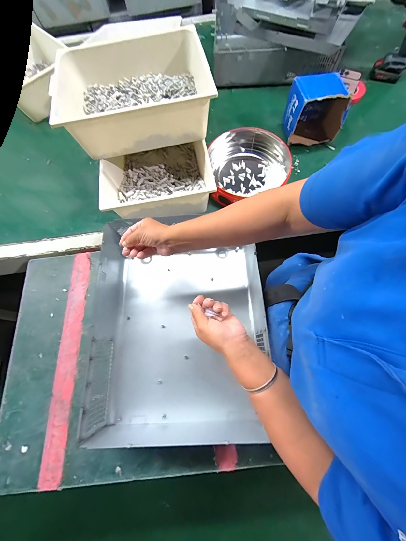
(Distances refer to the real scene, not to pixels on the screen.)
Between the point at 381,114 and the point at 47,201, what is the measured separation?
3.727ft

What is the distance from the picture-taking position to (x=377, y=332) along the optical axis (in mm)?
163

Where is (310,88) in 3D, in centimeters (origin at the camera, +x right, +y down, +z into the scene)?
(28.3, -48.2, 55.6)

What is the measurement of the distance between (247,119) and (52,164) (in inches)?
26.01

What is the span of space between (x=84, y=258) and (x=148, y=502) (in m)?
1.09

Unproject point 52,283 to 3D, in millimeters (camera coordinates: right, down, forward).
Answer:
(-384, 32, 538)

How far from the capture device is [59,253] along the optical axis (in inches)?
22.46

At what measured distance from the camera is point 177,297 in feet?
1.69

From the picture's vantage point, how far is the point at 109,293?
497 mm

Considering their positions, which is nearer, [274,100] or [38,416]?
[38,416]

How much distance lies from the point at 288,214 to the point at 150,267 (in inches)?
14.14

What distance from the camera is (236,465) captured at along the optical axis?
15.67 inches

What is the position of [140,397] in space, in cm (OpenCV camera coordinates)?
(-12.9, 26.5, 43.7)

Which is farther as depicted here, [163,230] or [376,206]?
[163,230]

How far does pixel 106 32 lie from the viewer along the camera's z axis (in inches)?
27.14

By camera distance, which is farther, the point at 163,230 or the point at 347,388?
the point at 163,230

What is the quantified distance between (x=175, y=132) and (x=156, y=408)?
0.63 meters

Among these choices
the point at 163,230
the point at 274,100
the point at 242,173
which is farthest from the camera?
the point at 274,100

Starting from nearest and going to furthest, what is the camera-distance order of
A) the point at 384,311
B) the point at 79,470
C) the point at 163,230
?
1. the point at 384,311
2. the point at 163,230
3. the point at 79,470

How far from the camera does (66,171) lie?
66.1cm

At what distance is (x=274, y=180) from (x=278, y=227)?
1.240 feet

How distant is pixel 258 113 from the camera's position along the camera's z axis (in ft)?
2.35

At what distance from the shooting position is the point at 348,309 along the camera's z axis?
0.605 ft
